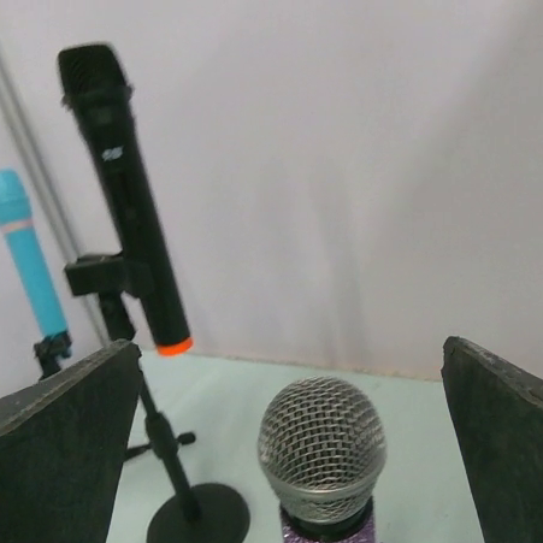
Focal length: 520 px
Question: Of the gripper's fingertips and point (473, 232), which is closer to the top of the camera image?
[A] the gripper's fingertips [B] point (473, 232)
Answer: [B] point (473, 232)

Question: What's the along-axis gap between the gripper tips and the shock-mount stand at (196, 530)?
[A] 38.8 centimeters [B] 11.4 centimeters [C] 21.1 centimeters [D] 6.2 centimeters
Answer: [D] 6.2 centimeters

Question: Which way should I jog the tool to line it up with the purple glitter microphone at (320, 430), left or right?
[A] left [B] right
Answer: [B] right

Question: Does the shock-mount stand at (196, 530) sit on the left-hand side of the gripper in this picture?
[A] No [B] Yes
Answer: [B] Yes

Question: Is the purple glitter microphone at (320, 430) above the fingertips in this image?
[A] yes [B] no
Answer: [B] no

